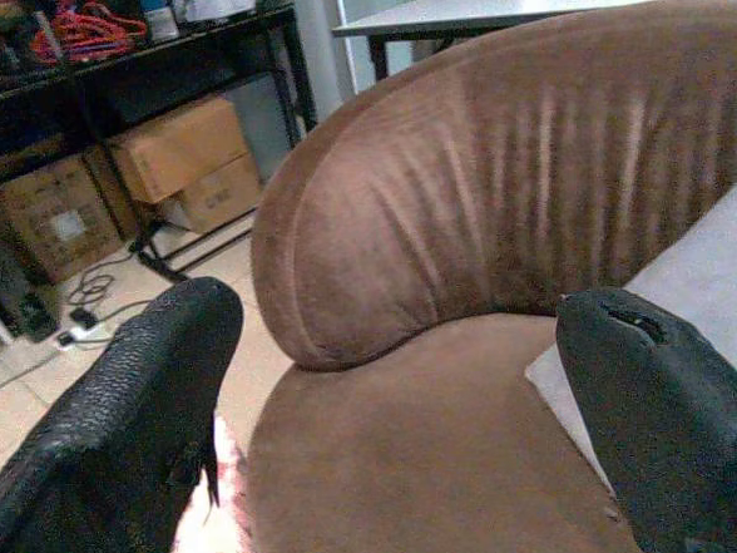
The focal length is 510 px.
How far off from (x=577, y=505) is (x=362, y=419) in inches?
9.47

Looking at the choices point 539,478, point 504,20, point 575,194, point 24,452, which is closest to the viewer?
point 24,452

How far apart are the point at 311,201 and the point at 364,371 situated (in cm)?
23.2

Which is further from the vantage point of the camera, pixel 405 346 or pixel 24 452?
pixel 405 346

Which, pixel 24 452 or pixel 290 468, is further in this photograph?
pixel 290 468

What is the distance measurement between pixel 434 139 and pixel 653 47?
0.883ft

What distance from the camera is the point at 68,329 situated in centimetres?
144.5

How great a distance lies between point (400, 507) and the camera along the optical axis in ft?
1.630

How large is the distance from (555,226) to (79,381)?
650 millimetres

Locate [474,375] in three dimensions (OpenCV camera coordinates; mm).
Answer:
(130, 121, 632)

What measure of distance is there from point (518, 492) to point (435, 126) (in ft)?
1.446

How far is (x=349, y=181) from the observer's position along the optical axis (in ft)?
2.098

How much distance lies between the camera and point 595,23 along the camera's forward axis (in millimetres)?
632

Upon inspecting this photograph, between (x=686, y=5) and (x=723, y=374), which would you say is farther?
(x=686, y=5)

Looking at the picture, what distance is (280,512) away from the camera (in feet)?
1.785

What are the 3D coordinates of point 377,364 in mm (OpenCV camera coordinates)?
(13, 116, 684)

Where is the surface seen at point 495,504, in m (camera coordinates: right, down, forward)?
(0.119, 0.213, 0.480)

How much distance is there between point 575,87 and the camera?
62.0cm

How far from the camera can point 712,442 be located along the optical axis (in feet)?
0.200

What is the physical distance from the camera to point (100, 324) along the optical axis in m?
1.486

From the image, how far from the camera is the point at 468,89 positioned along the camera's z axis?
0.665 m

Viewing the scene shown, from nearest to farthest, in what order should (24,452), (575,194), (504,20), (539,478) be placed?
1. (24,452)
2. (539,478)
3. (575,194)
4. (504,20)
